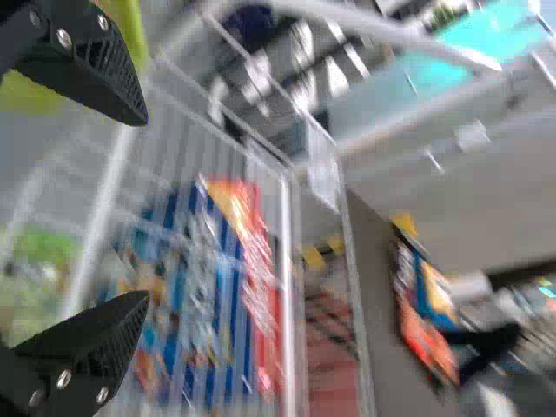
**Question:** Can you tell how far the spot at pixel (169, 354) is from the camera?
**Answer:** Approximately 37 centimetres

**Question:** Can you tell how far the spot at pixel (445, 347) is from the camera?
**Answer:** Approximately 130 centimetres

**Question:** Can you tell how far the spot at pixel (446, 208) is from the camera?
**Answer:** Approximately 154 centimetres

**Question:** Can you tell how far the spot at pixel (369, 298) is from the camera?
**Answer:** Approximately 107 centimetres

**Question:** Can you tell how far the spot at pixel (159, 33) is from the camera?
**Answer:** Approximately 197 centimetres

